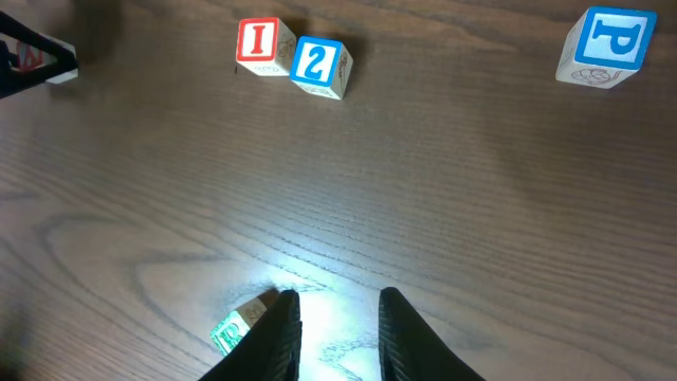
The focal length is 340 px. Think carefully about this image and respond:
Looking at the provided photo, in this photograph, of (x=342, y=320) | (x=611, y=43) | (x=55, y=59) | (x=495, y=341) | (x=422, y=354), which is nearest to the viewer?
(x=422, y=354)

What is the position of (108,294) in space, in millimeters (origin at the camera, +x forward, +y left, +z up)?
(303, 202, -94)

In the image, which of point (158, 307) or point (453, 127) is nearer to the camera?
point (453, 127)

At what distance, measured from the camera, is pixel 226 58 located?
0.270m

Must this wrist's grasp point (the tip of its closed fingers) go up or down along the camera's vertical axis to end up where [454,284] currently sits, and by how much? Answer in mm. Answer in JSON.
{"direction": "down", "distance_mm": 26}

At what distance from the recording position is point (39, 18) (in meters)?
0.332

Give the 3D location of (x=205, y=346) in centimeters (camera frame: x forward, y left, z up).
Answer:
(27.3, 10.4, -12.6)

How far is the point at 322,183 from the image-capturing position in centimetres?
24.6

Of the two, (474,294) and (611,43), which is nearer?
(611,43)

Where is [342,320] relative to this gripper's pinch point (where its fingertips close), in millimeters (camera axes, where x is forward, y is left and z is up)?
(146, -5, -57)

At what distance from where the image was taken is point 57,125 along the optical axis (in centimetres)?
32.4

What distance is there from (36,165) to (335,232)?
30.9 cm

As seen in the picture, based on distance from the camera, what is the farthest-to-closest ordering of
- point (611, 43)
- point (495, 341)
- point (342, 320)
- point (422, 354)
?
point (342, 320), point (495, 341), point (611, 43), point (422, 354)

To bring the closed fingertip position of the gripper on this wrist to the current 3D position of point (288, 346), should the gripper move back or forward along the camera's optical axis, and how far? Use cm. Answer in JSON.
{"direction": "back", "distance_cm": 1.9}

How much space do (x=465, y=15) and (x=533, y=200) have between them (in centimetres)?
12.5

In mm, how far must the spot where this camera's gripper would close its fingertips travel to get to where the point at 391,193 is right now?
146

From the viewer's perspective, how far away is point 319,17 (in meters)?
0.248

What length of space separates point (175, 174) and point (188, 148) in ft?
0.081

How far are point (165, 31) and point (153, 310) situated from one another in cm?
23.7

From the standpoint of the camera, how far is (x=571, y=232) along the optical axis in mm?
201

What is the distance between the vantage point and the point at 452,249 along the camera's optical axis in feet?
0.721

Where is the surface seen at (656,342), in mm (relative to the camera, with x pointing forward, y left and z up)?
(188, -177, -85)

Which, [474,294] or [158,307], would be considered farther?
[158,307]

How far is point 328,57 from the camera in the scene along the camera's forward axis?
0.213 metres

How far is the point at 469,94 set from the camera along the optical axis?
8.60 inches

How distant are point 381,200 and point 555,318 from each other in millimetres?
125

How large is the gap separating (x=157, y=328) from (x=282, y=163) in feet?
0.587
